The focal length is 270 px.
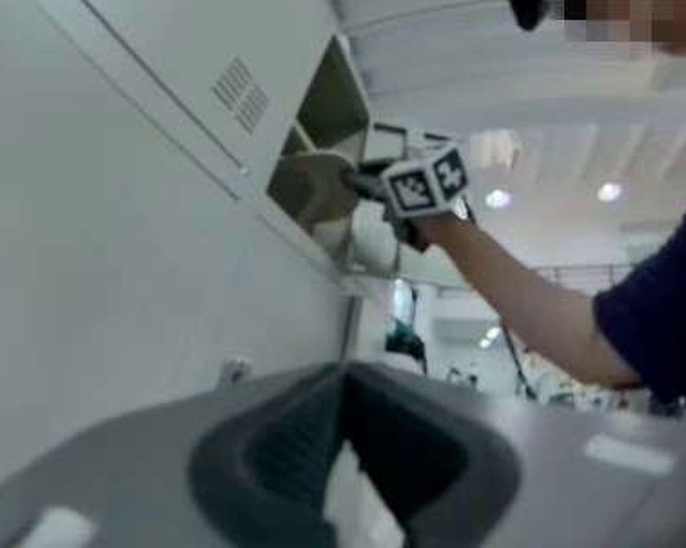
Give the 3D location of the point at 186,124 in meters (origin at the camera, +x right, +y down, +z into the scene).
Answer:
(-0.134, -0.122, 0.189)

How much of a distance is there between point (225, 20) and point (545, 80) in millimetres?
1872

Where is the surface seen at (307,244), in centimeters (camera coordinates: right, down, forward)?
(-5.0, -4.1, 38.0)

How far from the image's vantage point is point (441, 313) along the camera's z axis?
5666 millimetres

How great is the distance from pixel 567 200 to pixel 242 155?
6.21 meters

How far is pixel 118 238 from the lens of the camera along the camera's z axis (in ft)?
0.51

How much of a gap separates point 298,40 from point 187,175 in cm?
30.3

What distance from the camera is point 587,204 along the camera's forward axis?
13.566 feet

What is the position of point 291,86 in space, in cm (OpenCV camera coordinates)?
(-7.2, -25.7, 31.8)

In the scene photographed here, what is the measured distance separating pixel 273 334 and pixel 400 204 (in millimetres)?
223

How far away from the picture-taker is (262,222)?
29.2 centimetres

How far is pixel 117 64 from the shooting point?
0.12 metres

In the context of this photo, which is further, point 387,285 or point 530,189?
point 530,189

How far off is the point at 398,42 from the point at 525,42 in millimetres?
772

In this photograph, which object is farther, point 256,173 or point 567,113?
point 567,113

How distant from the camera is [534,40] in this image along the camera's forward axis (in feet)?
3.40

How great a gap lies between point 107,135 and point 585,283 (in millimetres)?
6820

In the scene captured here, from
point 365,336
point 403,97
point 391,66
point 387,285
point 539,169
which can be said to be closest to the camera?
point 365,336

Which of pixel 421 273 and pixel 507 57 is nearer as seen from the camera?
pixel 421 273

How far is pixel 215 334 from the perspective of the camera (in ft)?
0.79

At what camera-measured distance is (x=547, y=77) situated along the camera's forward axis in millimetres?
1163

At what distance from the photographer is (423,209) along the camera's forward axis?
0.32m

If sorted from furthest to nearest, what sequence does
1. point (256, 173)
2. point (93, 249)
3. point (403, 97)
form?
point (403, 97) > point (256, 173) > point (93, 249)
